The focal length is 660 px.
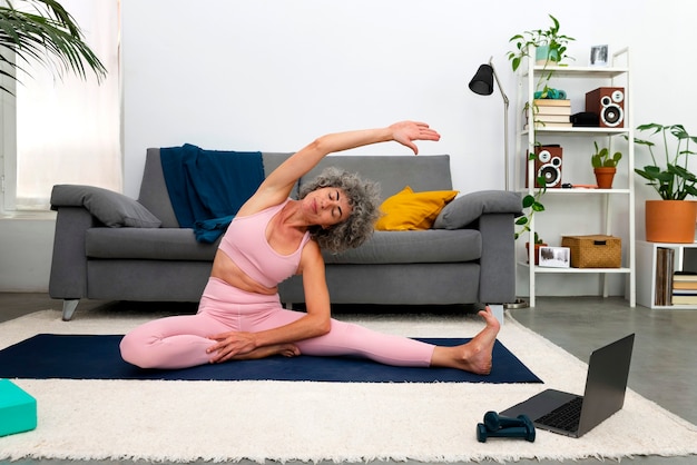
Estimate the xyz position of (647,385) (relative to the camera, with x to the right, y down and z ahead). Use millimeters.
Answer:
(1016, 520, 2248)

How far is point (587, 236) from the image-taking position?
4309 millimetres

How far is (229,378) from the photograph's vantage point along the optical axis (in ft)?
7.23

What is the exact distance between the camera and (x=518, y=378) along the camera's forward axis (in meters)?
2.26

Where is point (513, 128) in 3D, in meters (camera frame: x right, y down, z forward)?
(1.13, -0.71, 4.52)

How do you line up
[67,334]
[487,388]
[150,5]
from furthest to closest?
1. [150,5]
2. [67,334]
3. [487,388]

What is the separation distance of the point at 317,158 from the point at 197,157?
6.20 feet

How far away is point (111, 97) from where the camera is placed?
4602 millimetres

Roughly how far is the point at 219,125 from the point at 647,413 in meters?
3.33

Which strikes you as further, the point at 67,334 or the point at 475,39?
the point at 475,39

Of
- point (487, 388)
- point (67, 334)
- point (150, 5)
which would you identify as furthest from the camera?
point (150, 5)

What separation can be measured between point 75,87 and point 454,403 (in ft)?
12.4

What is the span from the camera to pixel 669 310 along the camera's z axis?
3.96 metres

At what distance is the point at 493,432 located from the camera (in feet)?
5.39

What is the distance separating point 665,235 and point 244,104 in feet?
9.39

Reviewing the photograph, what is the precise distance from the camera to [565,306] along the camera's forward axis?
4086 millimetres

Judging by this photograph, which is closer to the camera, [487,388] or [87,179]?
[487,388]

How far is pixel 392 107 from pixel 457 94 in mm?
451

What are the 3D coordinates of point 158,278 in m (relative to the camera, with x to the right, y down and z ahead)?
(-0.97, 0.24, 3.37)

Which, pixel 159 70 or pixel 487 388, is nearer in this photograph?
pixel 487 388

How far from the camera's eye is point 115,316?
351cm

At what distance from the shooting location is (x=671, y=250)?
13.3ft

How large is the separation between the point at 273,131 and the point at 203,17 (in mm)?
899
